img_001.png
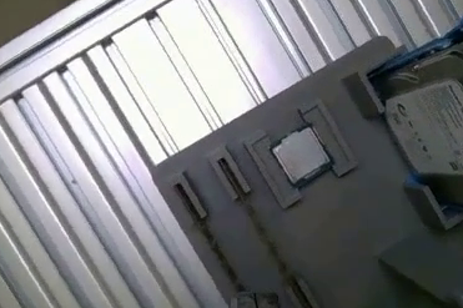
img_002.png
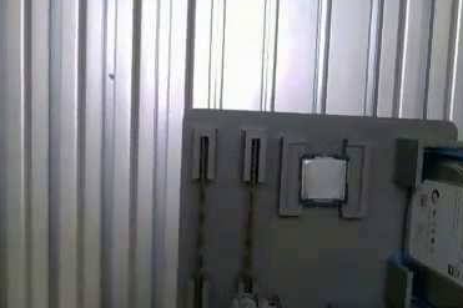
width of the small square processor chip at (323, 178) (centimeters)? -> roughly 3.3 cm
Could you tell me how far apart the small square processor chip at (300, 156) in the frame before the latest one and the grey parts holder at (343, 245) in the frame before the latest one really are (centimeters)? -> roughly 7.6 cm
